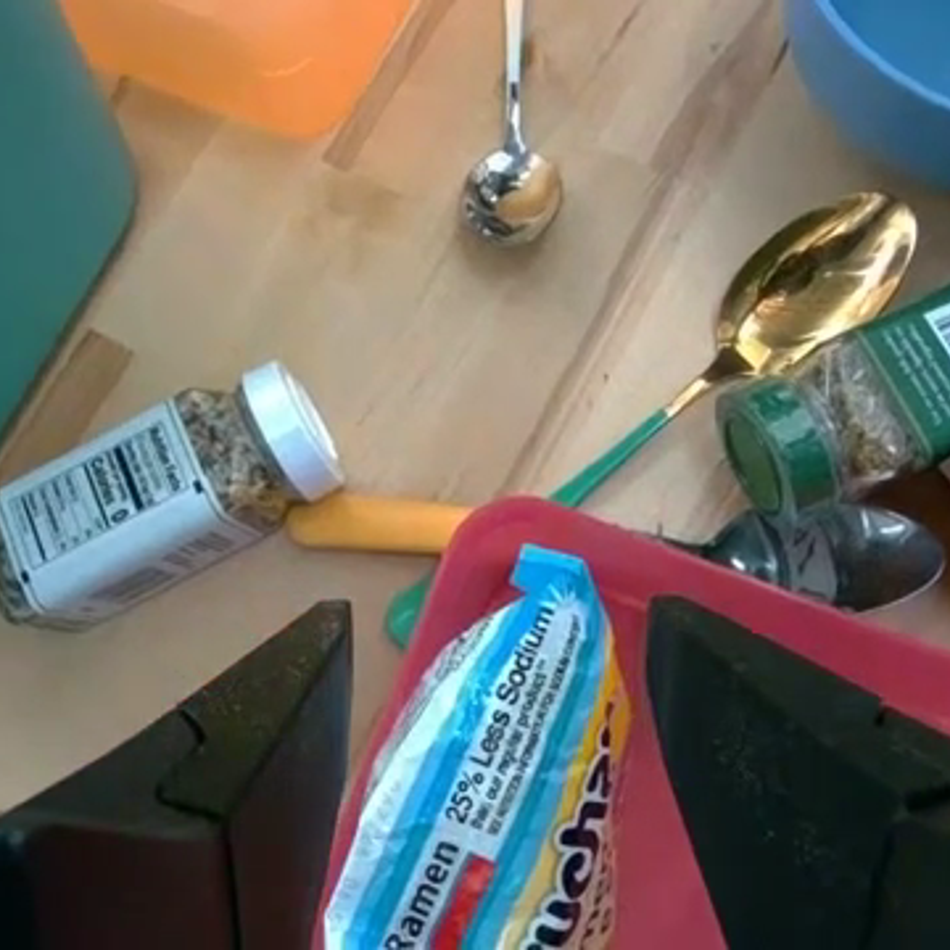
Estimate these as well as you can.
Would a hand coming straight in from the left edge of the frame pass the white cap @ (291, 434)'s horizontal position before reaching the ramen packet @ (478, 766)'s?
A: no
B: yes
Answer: B
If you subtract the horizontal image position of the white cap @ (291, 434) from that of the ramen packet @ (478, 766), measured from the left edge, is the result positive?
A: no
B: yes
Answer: B
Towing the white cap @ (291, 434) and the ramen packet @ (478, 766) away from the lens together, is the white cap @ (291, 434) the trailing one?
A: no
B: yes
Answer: A
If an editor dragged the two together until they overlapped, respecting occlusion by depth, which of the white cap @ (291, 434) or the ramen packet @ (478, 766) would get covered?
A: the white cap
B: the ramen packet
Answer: A
